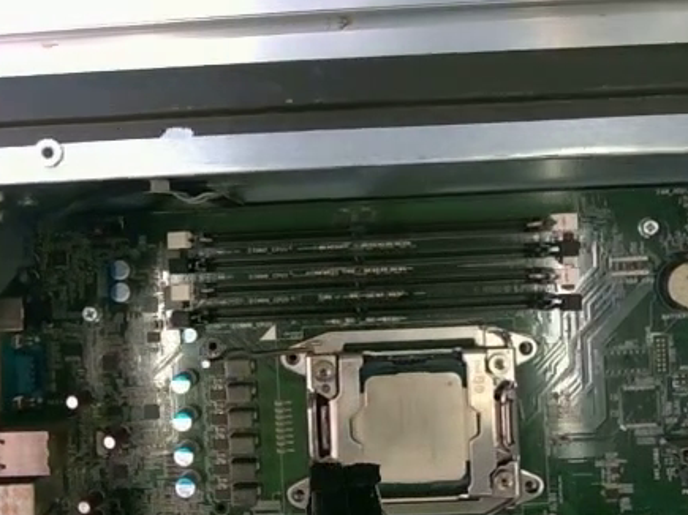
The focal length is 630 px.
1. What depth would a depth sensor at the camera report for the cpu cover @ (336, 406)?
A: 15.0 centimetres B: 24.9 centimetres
B: 24.9 centimetres
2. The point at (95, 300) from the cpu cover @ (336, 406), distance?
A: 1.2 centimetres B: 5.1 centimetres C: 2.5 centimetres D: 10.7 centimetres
D: 10.7 centimetres
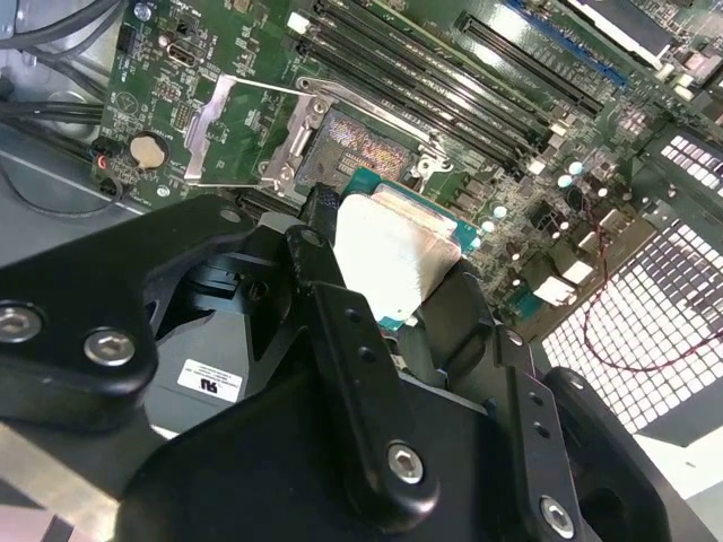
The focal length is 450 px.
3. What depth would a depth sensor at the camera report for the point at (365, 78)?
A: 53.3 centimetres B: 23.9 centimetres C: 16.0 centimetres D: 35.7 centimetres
B: 23.9 centimetres
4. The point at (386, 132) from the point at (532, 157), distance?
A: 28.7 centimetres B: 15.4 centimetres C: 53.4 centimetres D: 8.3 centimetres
D: 8.3 centimetres
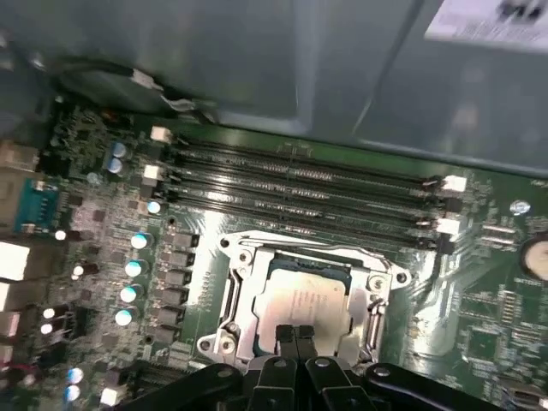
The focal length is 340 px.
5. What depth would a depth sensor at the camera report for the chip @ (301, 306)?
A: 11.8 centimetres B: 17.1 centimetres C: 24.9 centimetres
B: 17.1 centimetres
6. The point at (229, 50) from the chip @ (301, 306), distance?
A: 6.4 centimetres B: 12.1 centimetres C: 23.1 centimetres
B: 12.1 centimetres
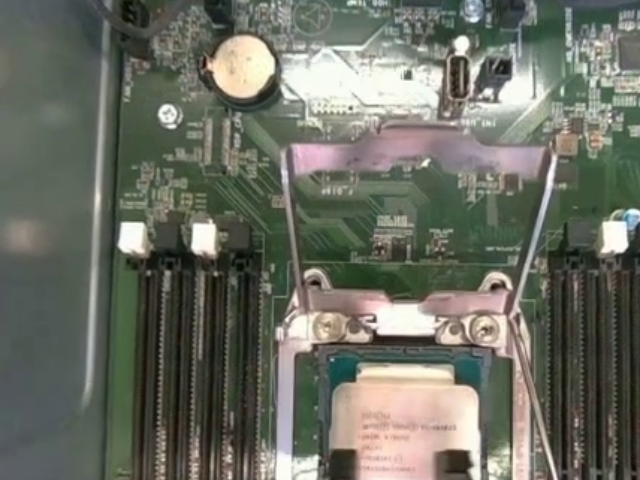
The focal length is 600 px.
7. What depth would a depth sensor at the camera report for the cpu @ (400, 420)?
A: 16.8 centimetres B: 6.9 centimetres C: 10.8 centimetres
A: 16.8 centimetres
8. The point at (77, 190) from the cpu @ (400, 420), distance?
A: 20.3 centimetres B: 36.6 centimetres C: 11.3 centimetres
C: 11.3 centimetres
